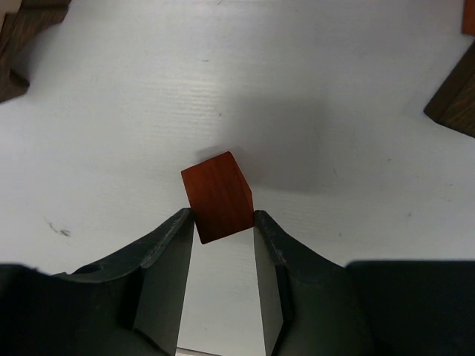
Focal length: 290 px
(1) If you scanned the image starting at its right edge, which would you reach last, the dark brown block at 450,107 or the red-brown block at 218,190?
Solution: the red-brown block
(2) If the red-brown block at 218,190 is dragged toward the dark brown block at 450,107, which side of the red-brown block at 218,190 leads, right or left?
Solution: right
